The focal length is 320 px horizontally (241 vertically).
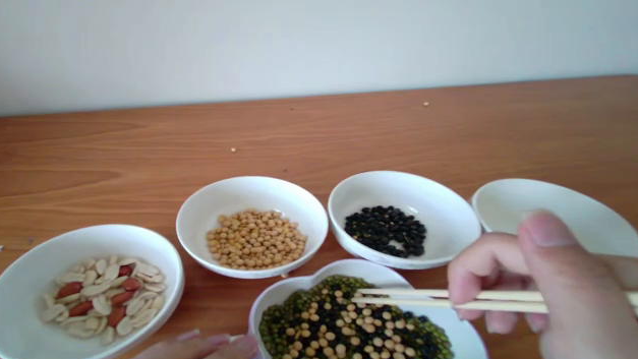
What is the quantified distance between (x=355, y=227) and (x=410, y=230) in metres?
0.050

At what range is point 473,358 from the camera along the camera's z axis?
0.220 m

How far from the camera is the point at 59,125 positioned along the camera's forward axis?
0.385m

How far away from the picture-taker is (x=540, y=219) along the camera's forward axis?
5.54 inches

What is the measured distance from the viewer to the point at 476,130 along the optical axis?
18.39 inches

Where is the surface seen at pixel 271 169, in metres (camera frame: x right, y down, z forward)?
(-0.058, -0.015, 0.369)

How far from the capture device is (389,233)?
302 millimetres

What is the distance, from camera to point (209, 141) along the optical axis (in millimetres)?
396

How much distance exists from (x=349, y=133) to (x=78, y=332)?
39.3cm

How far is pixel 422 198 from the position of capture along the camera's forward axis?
1.006ft

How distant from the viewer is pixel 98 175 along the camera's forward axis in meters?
0.325

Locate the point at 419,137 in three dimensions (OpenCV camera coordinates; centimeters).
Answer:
(12.7, -7.3, 44.6)

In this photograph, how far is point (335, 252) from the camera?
10.98 inches

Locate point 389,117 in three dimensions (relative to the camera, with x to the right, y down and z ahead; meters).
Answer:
(0.095, -0.115, 0.472)
